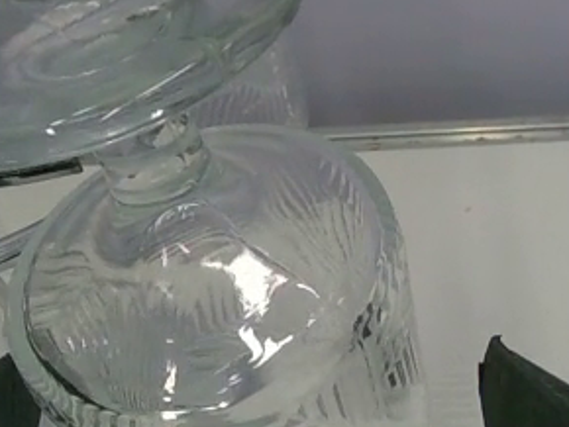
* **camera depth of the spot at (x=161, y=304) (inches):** 4.3
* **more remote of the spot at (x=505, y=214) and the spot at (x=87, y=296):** spot at (x=505, y=214)
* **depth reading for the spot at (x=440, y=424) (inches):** 12.8
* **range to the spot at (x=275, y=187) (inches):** 4.5
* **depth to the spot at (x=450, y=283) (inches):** 14.7
